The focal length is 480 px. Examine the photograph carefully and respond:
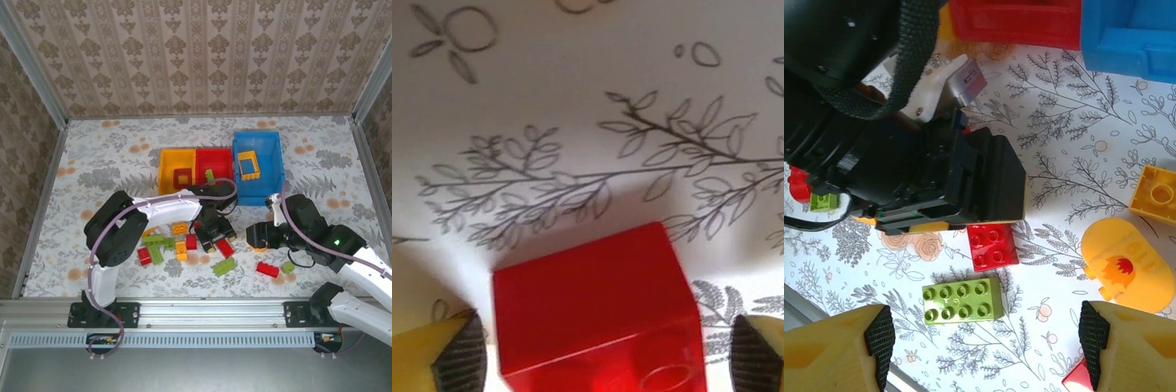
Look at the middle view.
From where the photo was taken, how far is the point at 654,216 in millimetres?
84

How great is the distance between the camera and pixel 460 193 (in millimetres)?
71

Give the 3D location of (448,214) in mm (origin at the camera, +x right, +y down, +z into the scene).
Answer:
(-21, 3, 74)

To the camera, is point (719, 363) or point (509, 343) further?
point (719, 363)

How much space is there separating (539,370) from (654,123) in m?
0.04

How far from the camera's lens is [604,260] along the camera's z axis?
0.271 feet

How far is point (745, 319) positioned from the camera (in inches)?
3.39

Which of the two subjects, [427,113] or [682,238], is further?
[682,238]

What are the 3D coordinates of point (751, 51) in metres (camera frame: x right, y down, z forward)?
(0.023, -0.020, 0.064)

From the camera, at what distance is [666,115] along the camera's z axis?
69mm

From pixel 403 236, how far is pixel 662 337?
0.04 m

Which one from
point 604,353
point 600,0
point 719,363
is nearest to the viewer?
point 600,0

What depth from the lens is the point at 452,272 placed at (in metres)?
0.08

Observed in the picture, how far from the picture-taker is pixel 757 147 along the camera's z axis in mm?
78

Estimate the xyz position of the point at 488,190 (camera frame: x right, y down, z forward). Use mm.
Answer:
(-15, -1, 72)

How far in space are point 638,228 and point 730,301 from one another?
3.9cm

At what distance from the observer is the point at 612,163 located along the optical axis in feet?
0.24

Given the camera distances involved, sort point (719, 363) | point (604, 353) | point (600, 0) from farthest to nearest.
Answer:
point (719, 363) > point (604, 353) > point (600, 0)

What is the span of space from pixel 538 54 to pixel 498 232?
3.2cm

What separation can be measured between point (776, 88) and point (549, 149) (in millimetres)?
35

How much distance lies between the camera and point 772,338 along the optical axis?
7.8cm
